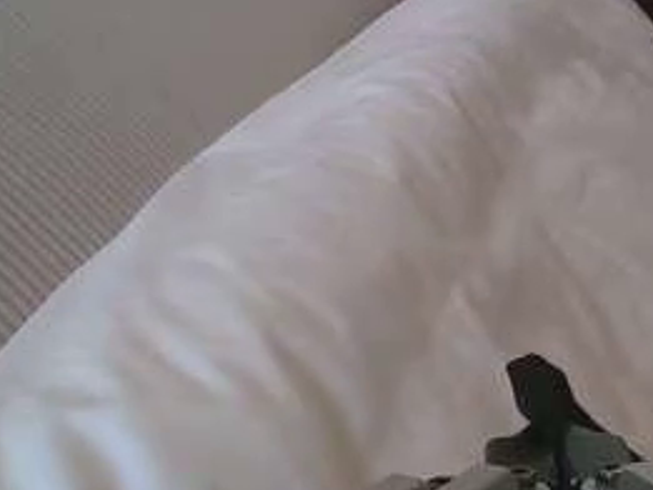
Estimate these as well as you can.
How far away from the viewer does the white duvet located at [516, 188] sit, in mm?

About 657 millimetres from the camera.

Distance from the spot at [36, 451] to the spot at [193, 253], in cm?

Looks like 14.1 centimetres.

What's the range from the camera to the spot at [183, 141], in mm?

Approximately 773 millimetres.

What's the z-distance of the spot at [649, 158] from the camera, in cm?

Its depth is about 83.4 centimetres.

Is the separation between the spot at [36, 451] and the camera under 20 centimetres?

No

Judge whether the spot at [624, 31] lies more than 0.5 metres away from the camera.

Yes

